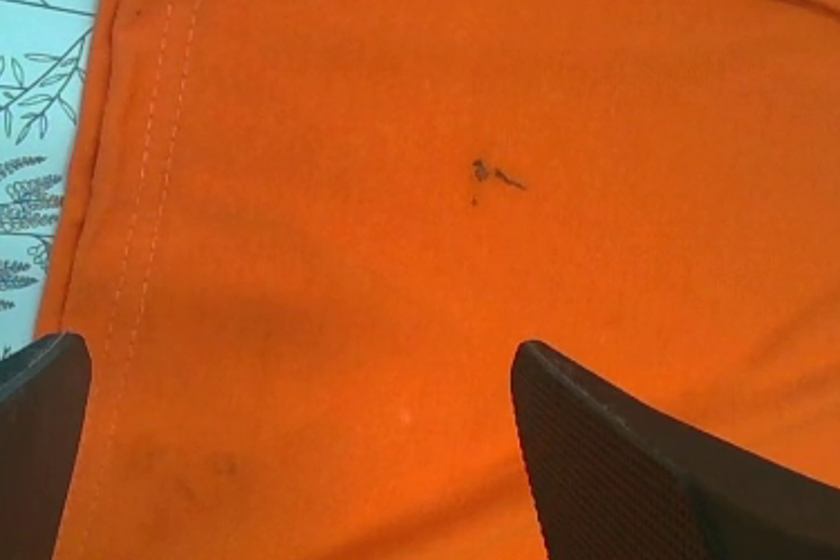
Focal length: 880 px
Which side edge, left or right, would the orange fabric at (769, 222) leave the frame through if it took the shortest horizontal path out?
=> right
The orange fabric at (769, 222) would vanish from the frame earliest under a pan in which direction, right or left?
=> left
